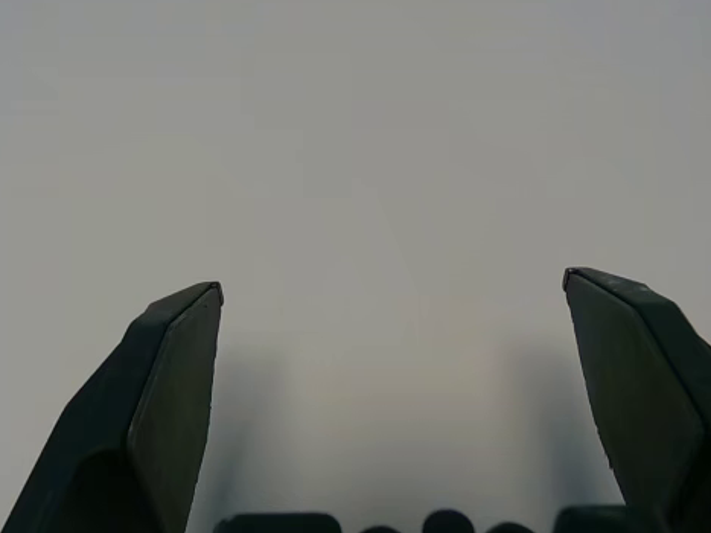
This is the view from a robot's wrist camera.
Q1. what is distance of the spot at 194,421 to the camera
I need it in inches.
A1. Roughly 4.1 in

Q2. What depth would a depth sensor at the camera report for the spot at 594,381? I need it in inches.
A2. Roughly 4.4 in

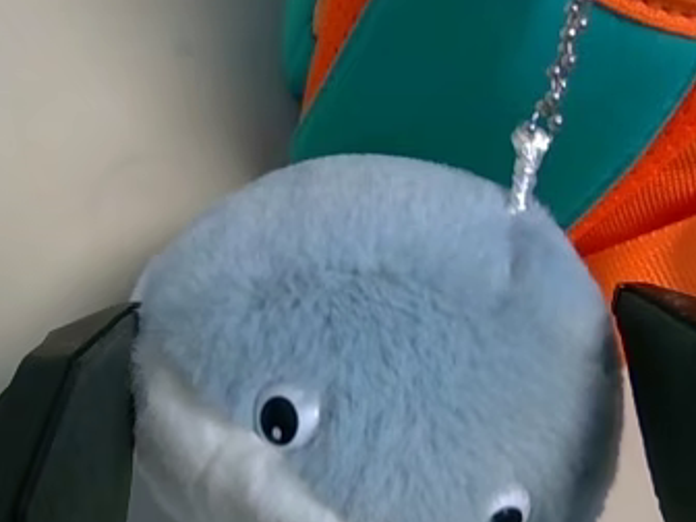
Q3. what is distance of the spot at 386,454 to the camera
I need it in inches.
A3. Roughly 4.0 in

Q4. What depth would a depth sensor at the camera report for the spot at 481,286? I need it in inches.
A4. Roughly 4.3 in

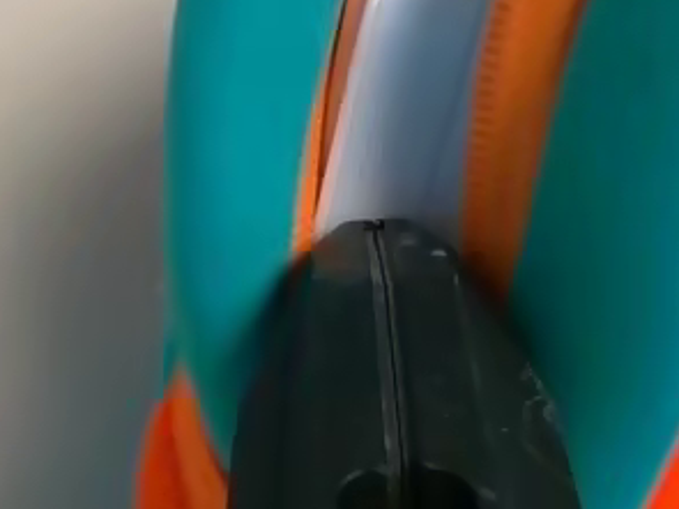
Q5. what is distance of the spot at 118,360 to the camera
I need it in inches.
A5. Roughly 10.4 in

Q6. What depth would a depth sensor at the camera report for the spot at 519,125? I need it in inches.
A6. Roughly 3.9 in

